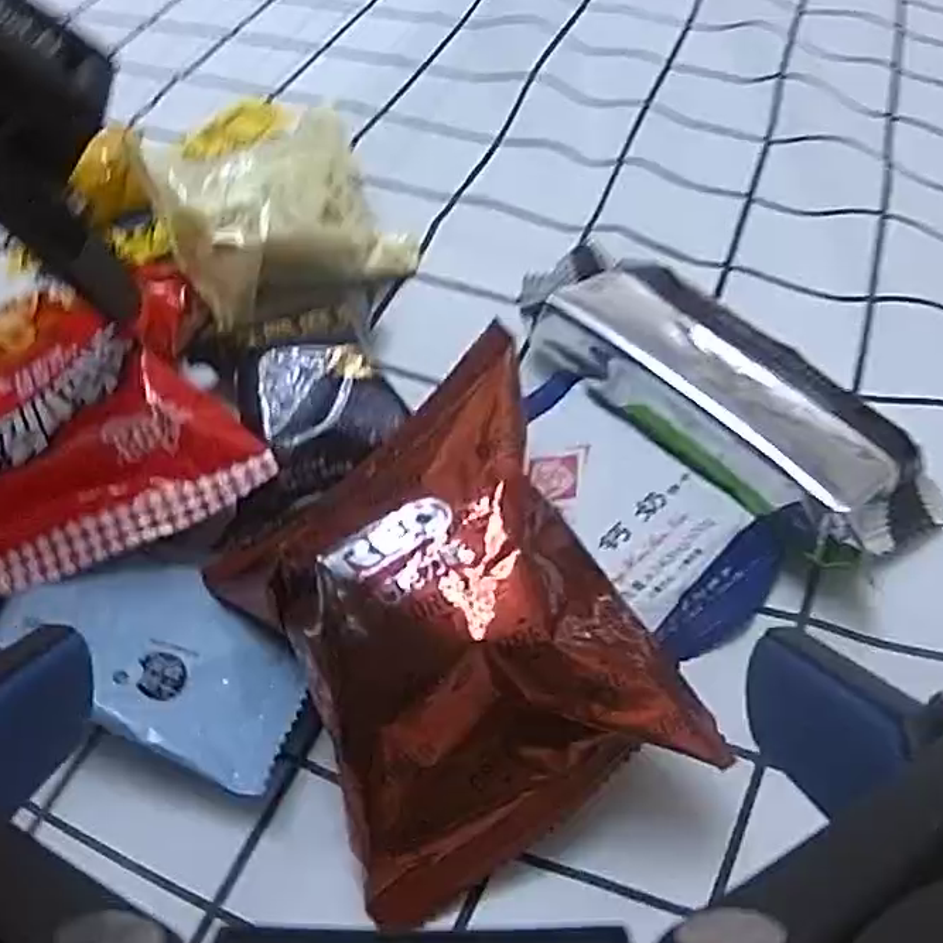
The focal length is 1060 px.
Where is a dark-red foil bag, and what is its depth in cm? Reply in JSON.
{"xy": [477, 632], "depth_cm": 18.3}
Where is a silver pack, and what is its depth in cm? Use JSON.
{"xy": [730, 403], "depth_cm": 24.9}
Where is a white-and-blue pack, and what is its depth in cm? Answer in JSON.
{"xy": [660, 533], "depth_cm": 23.7}
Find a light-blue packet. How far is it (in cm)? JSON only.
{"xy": [178, 675], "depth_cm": 21.5}
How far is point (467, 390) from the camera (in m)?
0.218
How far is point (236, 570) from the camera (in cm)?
22.8
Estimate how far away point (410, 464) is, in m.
0.209
